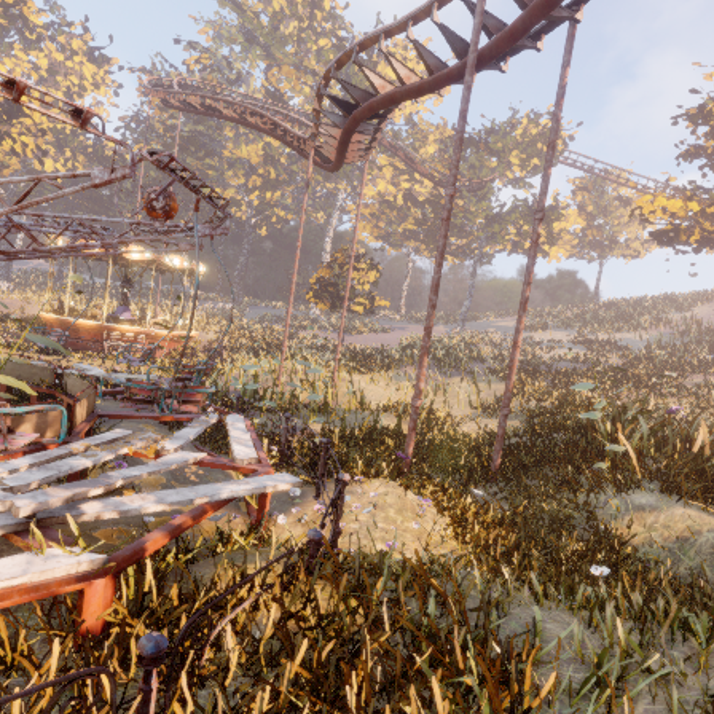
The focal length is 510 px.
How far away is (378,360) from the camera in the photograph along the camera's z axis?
2742cm

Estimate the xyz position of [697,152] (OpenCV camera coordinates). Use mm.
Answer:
(17551, -10571, 27642)

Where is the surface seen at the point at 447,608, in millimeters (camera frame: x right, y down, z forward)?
(708, 2007, 4055)

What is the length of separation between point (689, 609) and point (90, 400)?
7.81 m

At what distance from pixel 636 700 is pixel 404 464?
20.7 ft

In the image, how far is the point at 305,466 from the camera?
10596mm

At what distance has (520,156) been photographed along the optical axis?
155 feet

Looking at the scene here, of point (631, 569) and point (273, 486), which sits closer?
point (273, 486)

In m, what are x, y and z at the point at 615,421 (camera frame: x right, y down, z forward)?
(5.30, 1.35, 10.74)

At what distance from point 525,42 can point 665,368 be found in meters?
20.8

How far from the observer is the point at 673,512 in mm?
7764

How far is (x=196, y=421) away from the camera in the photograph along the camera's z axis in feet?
27.3

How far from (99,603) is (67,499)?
0.97 meters

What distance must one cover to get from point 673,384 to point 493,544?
18.9 metres

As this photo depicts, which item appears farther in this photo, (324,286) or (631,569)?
(324,286)

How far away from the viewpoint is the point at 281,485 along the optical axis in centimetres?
575

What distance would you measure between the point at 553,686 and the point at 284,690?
1.58m

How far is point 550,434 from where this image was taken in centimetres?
1243

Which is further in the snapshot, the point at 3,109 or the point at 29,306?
the point at 3,109

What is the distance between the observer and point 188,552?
4.91 metres

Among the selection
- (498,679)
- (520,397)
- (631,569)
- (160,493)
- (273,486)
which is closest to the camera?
(498,679)

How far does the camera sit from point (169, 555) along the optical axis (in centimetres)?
455

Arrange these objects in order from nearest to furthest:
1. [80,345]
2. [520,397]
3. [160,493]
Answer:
[160,493]
[520,397]
[80,345]
